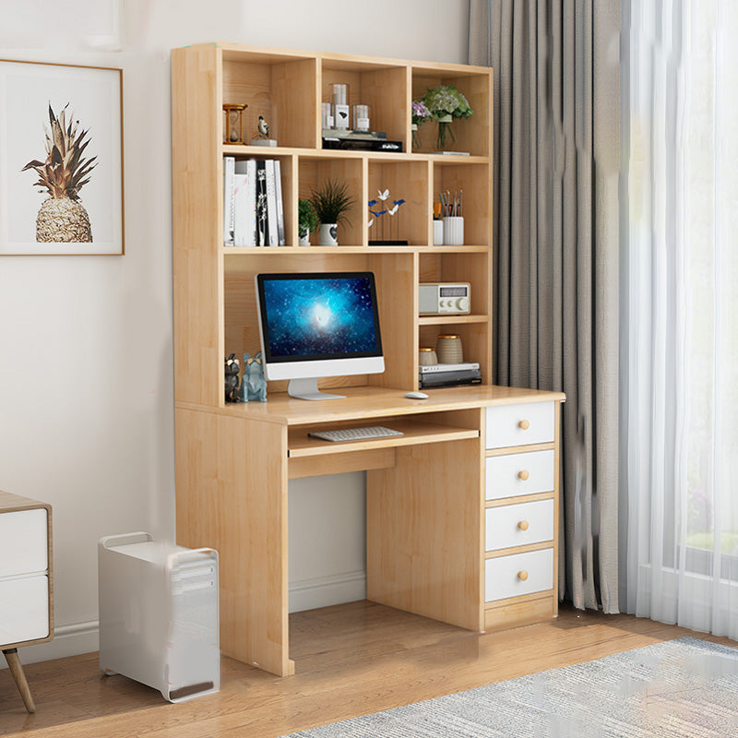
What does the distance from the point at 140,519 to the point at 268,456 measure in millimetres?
625

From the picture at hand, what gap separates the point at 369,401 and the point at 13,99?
1484mm

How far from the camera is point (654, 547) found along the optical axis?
3.97m

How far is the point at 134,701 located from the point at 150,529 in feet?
2.29

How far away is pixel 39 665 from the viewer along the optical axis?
3.54 metres

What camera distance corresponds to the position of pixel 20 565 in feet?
10.1

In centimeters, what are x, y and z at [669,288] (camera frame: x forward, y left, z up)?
(390, -105, 28)

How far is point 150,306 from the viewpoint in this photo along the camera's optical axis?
3.75 metres

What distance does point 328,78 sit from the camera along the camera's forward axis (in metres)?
4.11

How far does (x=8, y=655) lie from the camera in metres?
3.11

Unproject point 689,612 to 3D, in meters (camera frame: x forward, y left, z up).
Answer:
(3.88, -1.12, -0.85)

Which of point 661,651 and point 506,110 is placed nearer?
point 661,651

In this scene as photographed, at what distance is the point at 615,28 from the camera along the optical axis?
394 centimetres

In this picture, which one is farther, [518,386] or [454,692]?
[518,386]

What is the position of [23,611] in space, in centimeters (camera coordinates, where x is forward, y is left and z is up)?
(310, 96, -67)

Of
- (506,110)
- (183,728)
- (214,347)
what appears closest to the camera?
(183,728)

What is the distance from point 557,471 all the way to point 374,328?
837 millimetres

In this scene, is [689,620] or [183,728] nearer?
[183,728]

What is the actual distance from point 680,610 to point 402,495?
1.07 metres

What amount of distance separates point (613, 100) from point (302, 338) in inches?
54.8

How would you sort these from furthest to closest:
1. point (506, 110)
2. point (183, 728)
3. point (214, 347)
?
point (506, 110) > point (214, 347) > point (183, 728)

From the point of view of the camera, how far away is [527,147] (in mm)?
4250

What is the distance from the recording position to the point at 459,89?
4344mm
